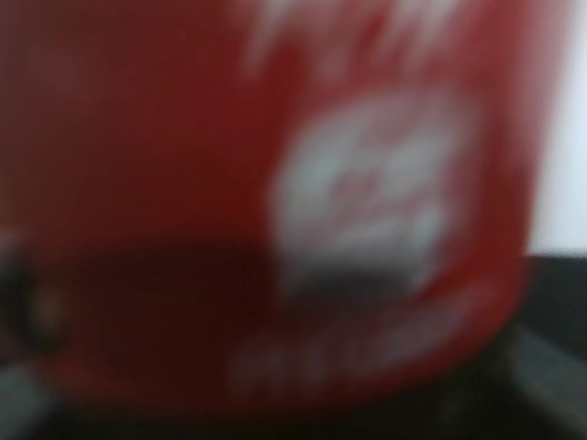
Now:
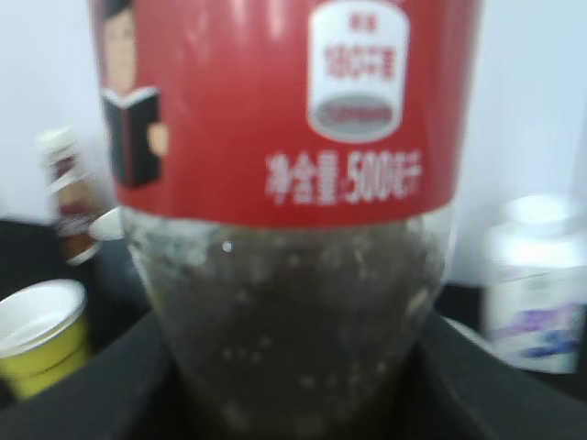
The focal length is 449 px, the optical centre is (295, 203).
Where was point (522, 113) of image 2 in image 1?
out of view
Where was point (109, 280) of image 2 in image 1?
out of view
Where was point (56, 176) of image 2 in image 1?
out of view
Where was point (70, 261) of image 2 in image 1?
out of view
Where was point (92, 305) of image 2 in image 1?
out of view
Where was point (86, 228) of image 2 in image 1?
out of view
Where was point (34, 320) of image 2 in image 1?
out of view
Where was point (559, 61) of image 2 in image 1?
out of view
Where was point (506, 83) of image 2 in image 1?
out of view
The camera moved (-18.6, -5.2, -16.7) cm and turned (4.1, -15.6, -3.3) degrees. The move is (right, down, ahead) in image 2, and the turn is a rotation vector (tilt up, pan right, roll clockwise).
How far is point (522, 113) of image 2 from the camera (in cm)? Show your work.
In image 1: out of view, so can't triangulate
Depth: about 43.2 cm
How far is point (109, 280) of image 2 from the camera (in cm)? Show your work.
In image 1: out of view, so can't triangulate
Depth: about 59.9 cm
